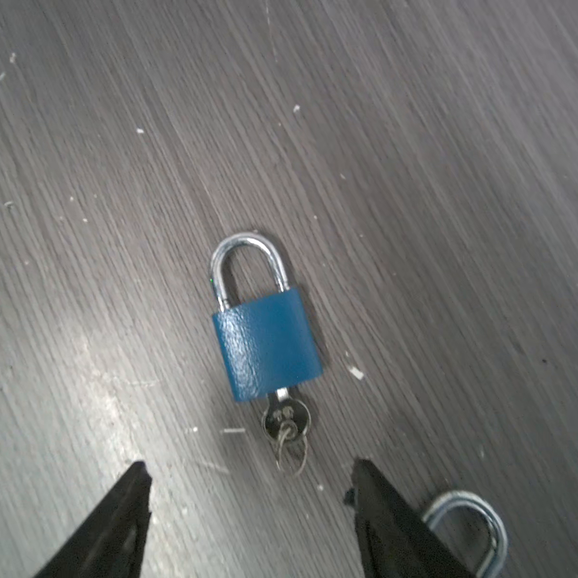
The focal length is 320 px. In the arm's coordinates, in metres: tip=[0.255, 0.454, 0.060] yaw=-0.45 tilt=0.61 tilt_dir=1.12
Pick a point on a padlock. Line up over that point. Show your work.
Padlock: pixel (262, 330)
Spot straight below the gripper: (249, 435)
Offset right in the picture ≈ 0.005 m
Offset up in the picture ≈ 0.040 m
Picture right, in the arm's axes = (cos(yaw), sin(yaw)) = (cos(-0.45), sin(-0.45)) = (0.900, -0.435)
Picture up, in the arm's axes = (-sin(yaw), cos(yaw)) = (0.435, 0.900)
Move = offset right · picture right + offset up · picture up = 0.005 · (0.900, -0.435) + 0.040 · (0.435, 0.900) = (0.022, 0.034) m
New position = tip + move = (0.255, 0.454) + (0.022, 0.034) = (0.277, 0.488) m
Distance to move = √(0.022² + 0.034²) = 0.040 m
Lined up before moving (within 0.02 m)? 0.040 ≥ 0.02, so no
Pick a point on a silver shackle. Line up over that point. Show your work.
Silver shackle: pixel (246, 237)
Spot straight below the gripper: (249, 435)
Offset right in the picture ≈ -0.002 m
Offset up in the picture ≈ 0.079 m
Picture right, in the arm's axes = (cos(yaw), sin(yaw)) = (cos(-0.45), sin(-0.45)) = (0.900, -0.435)
Picture up, in the arm's axes = (-sin(yaw), cos(yaw)) = (0.435, 0.900)
Move = offset right · picture right + offset up · picture up = -0.002 · (0.900, -0.435) + 0.079 · (0.435, 0.900) = (0.033, 0.072) m
New position = tip + move = (0.255, 0.454) + (0.033, 0.072) = (0.288, 0.526) m
Distance to move = √(0.033² + 0.072²) = 0.079 m
Lined up before moving (within 0.02 m)? 0.079 ≥ 0.02, so no
